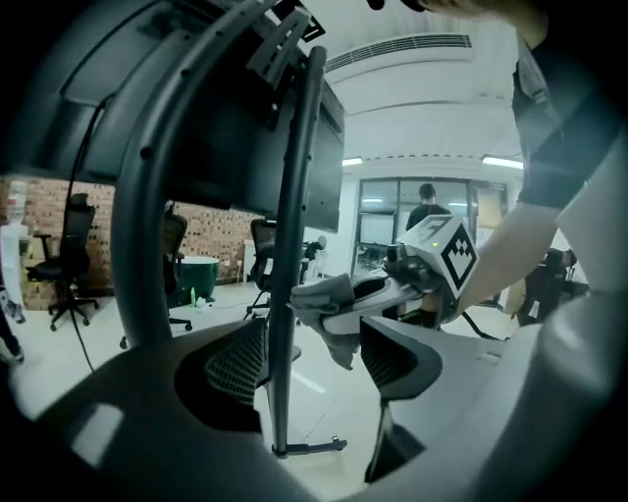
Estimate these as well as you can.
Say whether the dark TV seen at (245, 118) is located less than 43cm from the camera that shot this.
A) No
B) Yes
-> B)
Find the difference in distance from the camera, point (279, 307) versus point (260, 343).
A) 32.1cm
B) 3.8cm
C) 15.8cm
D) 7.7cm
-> C)
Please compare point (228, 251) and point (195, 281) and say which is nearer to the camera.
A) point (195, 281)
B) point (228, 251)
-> A)
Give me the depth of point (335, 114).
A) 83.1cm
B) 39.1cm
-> B)
